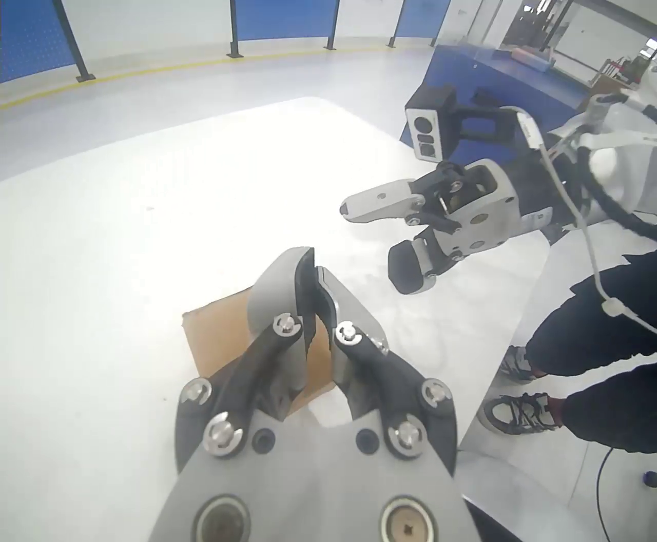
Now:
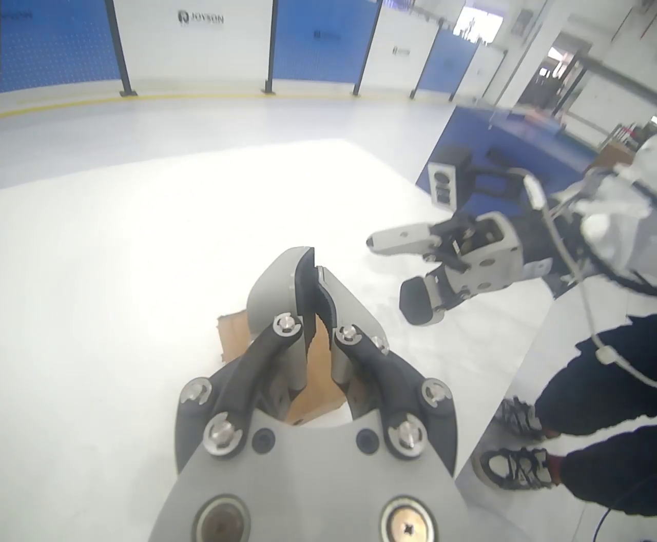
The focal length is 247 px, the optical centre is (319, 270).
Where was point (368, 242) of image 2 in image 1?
[342, 209]
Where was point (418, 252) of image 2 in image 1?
[399, 215]
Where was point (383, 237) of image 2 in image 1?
[358, 201]
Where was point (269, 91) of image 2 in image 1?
[236, 55]
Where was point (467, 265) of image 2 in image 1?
[457, 224]
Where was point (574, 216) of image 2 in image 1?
[579, 152]
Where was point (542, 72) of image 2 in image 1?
[526, 8]
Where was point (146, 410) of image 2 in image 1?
[124, 419]
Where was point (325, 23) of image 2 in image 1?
out of view
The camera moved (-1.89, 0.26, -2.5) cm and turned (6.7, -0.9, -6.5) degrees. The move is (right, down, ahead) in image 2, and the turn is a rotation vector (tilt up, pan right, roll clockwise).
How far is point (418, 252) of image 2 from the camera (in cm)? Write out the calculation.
Same point in image 1: (399, 215)
Lens distortion: small
Corrected for the turn = (399, 215) rotated by (-6.7, 0.9, 6.5) degrees = (406, 254)
Shift in x = 406 - 418 = -12 px
Pixels from centre = 406 - 319 = 87 px
Depth = (focal length * move right - pixels from centre * move ahead) / shift = (247 * (-1.89) - 87 * (-2.5)) / (-12) = (-466.83 - (-217.5)) / (-12) = -249.33 / (-12) = 20.8 cm
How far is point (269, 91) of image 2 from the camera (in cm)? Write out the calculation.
Same point in image 1: (236, 55)
Lens distortion: too large to triangulate
Depth by eye ≈ 284.7 cm
